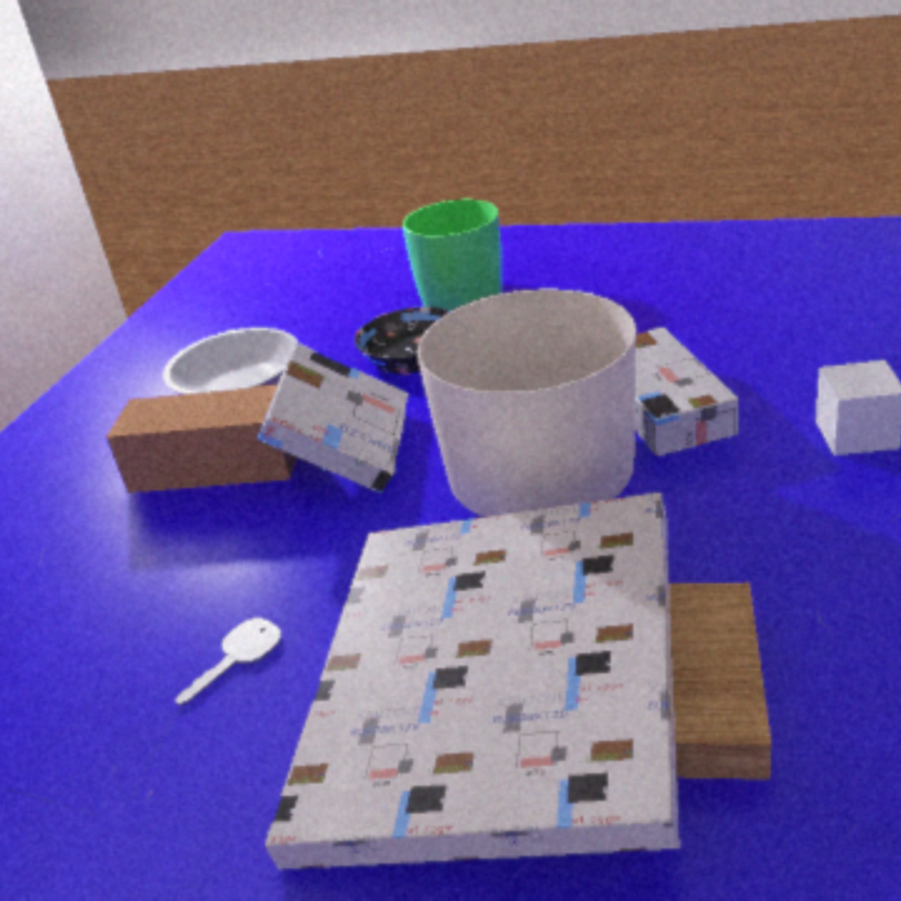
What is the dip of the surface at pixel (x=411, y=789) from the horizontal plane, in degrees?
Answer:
8 deg
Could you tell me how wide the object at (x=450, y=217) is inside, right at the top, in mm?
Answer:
64mm
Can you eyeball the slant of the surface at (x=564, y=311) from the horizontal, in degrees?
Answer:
88 deg
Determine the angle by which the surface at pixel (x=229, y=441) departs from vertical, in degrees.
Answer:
0 deg
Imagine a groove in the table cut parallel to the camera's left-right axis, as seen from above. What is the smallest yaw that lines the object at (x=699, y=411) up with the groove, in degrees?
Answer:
75 deg
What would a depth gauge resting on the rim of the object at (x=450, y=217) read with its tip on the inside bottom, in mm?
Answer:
60mm
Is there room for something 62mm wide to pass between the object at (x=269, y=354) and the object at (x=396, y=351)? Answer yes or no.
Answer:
No
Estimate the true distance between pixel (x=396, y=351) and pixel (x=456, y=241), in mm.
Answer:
85mm
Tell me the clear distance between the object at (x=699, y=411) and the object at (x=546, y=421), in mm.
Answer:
8mm
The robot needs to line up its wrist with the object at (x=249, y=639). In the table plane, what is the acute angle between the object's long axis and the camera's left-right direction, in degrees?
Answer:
51 deg
